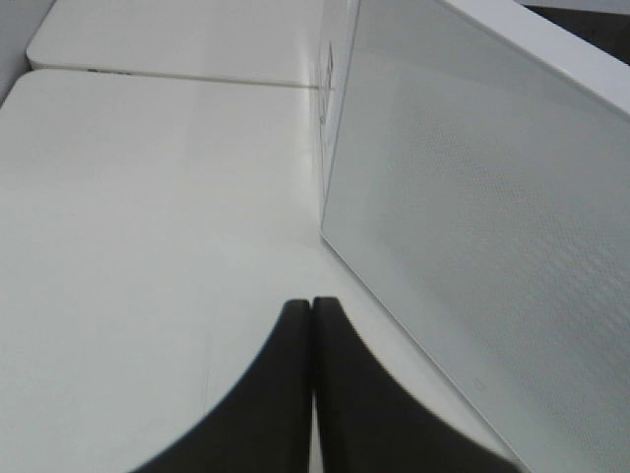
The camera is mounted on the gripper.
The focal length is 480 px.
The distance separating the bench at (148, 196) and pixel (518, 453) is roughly 39.8 centimeters.
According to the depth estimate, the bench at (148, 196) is 50.1 centimeters from the camera.
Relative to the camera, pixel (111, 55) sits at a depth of 67.8 centimeters.
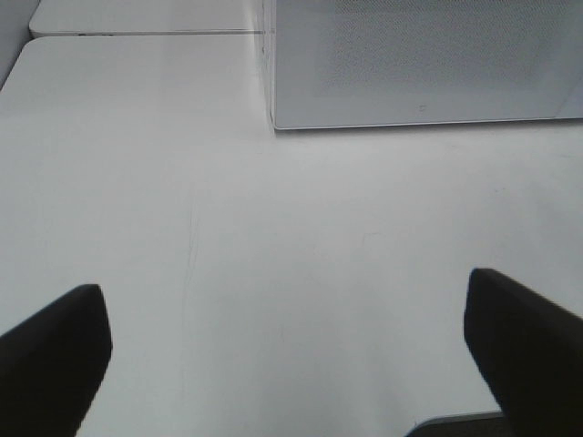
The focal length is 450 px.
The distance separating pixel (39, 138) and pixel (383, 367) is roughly 47.8 centimeters.
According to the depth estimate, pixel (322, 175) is 52.1 centimeters from the camera.
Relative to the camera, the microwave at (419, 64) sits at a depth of 50.2 centimeters.
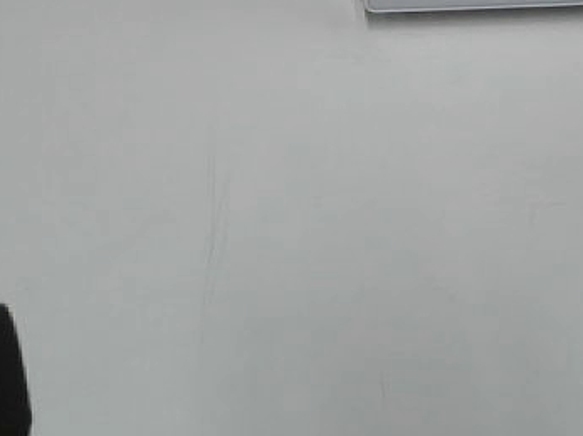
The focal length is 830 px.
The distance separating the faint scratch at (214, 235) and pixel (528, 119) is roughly 20.1 centimeters.
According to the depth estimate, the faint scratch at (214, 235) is 46.0 centimeters from the camera.
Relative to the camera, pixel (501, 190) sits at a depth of 46.3 centimeters.
